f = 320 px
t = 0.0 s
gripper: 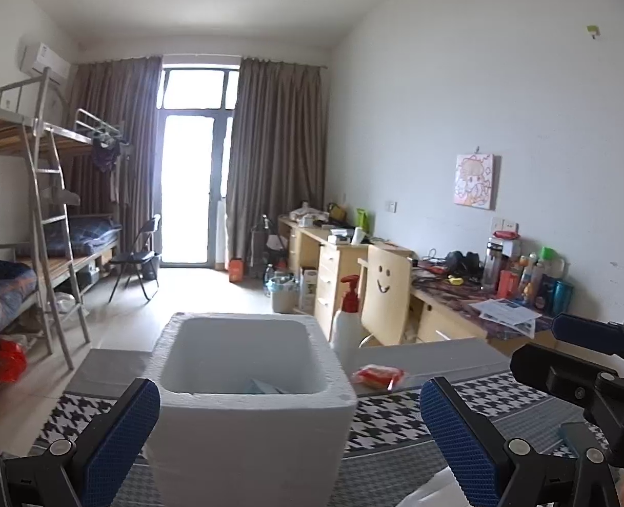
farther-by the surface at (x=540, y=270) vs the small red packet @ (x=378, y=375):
59 cm
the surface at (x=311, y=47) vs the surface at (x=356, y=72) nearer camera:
The surface at (x=356, y=72)
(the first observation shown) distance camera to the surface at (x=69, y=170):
294 cm
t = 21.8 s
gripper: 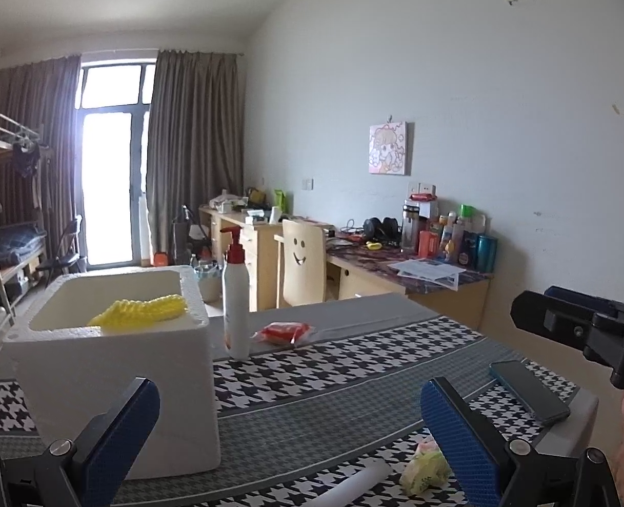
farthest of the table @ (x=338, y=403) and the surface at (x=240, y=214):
The surface at (x=240, y=214)
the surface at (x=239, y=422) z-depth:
31 cm
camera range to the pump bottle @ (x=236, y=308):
43 cm
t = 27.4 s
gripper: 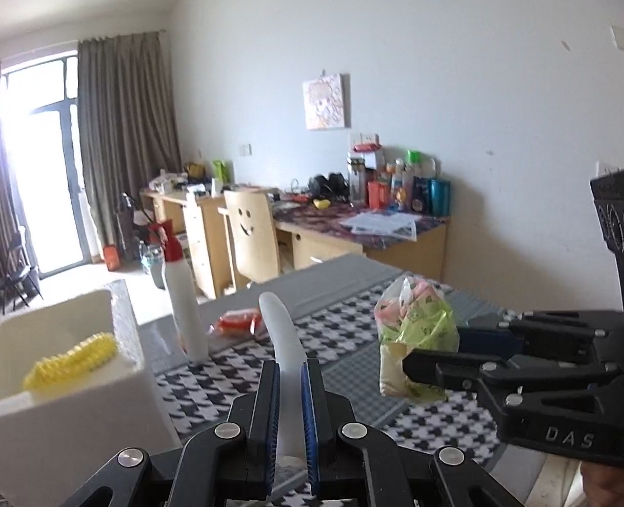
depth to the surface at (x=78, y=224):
290 cm
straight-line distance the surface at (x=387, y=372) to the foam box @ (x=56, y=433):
21 cm
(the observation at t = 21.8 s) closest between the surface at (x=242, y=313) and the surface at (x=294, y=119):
The surface at (x=242, y=313)
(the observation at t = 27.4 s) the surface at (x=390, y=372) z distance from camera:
16 cm
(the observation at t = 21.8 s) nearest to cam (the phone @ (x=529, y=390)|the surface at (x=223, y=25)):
The phone @ (x=529, y=390)
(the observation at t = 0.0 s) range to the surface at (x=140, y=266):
307 cm
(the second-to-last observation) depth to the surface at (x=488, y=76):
106 cm
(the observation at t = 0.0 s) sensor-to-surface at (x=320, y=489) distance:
23 cm
